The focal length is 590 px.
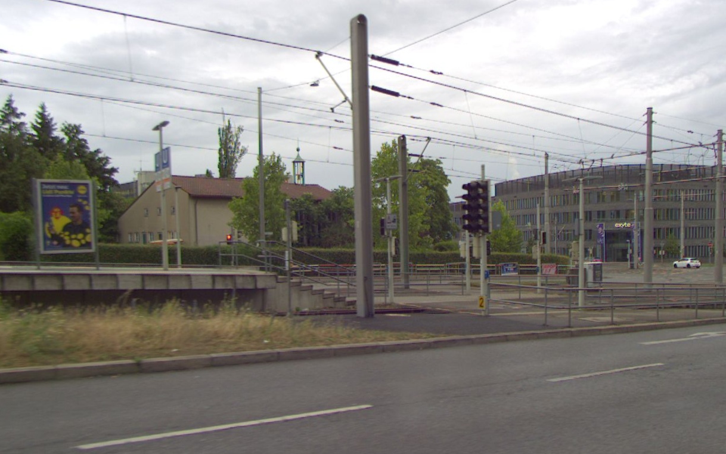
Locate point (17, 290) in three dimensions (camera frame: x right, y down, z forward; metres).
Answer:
(-8.07, 1.44, 13.62)

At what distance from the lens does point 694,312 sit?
18.1 meters

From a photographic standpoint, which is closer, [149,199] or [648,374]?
[648,374]

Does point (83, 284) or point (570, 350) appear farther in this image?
point (83, 284)

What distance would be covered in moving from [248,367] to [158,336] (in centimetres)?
165

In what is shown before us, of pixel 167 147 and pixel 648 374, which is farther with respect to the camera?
pixel 167 147

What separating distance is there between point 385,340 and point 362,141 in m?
5.37

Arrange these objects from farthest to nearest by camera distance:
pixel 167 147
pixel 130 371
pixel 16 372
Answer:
pixel 167 147 > pixel 130 371 > pixel 16 372

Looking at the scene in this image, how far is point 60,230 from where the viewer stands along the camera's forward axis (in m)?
15.6

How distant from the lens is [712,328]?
48.8 feet

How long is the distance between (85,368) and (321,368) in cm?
318

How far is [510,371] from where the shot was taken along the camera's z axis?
823cm

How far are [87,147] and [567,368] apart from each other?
195ft

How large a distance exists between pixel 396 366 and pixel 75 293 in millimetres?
9437

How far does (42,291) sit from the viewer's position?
45.6 feet

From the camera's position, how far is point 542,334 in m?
12.7

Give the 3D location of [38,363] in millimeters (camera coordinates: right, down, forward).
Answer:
(-4226, 1709, 7532)

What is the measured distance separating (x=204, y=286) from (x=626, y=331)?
10920 millimetres

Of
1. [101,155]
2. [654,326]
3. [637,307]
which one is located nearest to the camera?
[654,326]

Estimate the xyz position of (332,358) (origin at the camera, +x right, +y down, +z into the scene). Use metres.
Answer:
(-0.49, 2.05, 9.43)

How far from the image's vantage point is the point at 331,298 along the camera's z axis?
60.4ft

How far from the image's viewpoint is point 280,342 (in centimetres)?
978

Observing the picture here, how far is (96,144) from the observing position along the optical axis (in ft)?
195
